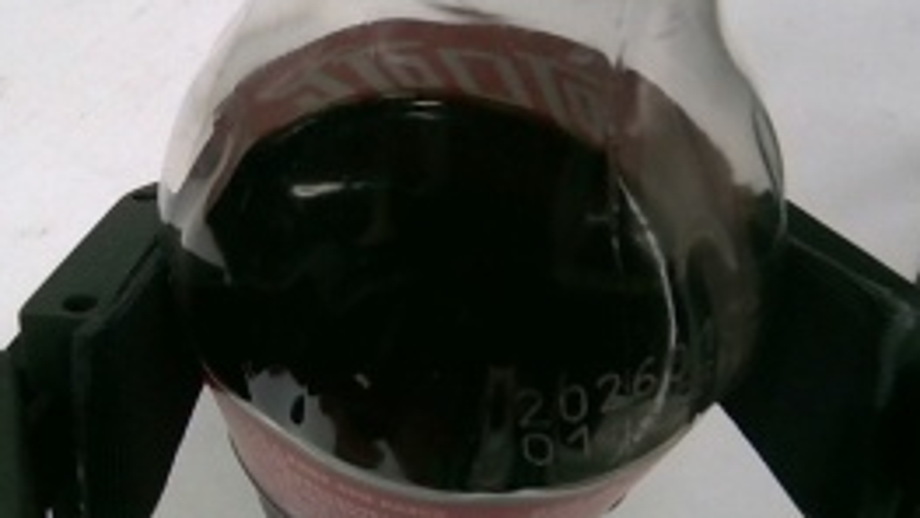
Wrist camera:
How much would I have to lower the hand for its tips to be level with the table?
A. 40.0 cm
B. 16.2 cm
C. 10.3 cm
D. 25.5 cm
C.
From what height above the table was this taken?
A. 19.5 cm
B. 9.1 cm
A.
